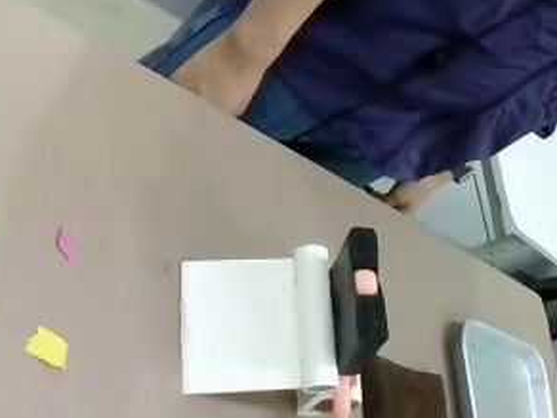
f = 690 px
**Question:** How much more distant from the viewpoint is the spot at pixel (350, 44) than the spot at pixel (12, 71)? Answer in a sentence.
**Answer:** Behind the spot at pixel (12, 71), at a greater camera distance, sits the spot at pixel (350, 44), by 288 mm.

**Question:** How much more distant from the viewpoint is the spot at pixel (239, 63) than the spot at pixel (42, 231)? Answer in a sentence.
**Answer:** Behind the spot at pixel (42, 231), at a greater camera distance, sits the spot at pixel (239, 63), by 288 mm.

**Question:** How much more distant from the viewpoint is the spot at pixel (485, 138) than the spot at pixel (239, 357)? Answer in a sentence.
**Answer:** Behind the spot at pixel (239, 357), at a greater camera distance, sits the spot at pixel (485, 138), by 318 mm.

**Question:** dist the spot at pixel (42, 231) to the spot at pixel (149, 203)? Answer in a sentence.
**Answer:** Measured in 3D, the distance from the spot at pixel (42, 231) to the spot at pixel (149, 203) is 104 mm.

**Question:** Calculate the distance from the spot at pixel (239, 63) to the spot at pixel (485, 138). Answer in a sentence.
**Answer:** A straight line from the spot at pixel (239, 63) to the spot at pixel (485, 138) would be 309 mm long.

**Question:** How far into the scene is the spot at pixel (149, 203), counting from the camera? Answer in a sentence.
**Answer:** The camera's distance to the spot at pixel (149, 203) comes out to 523 mm.

